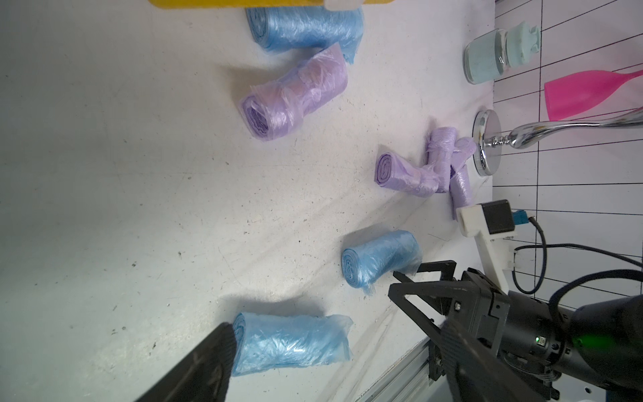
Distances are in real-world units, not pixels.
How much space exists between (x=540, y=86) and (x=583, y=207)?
284mm

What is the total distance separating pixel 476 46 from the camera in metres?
0.44

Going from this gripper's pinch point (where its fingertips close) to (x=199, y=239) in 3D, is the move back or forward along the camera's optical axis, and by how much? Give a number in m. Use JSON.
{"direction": "forward", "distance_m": 0.071}

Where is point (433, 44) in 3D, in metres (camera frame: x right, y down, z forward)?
(0.170, -0.246, 0.379)

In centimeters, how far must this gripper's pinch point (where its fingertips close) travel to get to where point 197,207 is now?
12.8

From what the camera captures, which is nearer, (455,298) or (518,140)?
(455,298)

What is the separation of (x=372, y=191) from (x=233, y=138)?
0.18 metres

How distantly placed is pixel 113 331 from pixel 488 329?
28.6cm

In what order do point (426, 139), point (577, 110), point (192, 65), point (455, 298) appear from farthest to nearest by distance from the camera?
point (577, 110) > point (426, 139) > point (455, 298) > point (192, 65)

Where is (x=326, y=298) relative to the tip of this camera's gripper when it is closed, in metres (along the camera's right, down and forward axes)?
(-0.006, 0.049, 0.152)

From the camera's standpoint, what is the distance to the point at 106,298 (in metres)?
0.14

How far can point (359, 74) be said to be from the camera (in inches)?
10.55

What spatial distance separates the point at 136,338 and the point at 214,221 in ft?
0.27

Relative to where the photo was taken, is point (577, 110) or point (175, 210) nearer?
point (175, 210)

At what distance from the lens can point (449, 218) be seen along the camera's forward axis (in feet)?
1.43

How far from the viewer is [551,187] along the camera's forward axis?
1.792ft

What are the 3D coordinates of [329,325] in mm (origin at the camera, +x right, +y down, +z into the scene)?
(-2, 106, 207)

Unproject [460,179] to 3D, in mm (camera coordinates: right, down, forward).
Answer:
(229, -36, 403)

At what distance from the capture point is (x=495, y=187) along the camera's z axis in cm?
63.3

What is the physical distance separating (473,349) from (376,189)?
229mm

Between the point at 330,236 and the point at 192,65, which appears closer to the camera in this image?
the point at 192,65

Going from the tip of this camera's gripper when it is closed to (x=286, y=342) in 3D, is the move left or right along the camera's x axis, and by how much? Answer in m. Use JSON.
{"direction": "left", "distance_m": 0.036}

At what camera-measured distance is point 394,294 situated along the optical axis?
23.7 cm

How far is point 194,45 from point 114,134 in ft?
0.25

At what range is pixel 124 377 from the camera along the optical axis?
0.14 m

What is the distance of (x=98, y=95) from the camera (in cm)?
13.0

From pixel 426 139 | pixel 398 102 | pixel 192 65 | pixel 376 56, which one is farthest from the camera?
pixel 426 139
